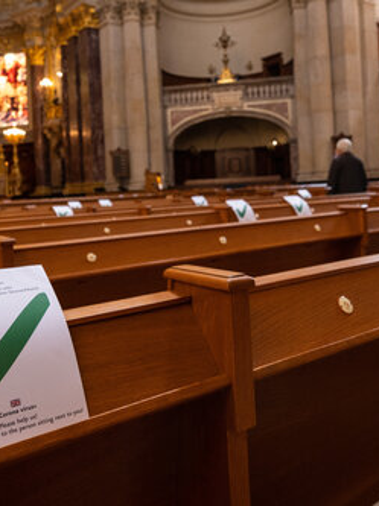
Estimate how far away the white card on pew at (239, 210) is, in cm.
436.1
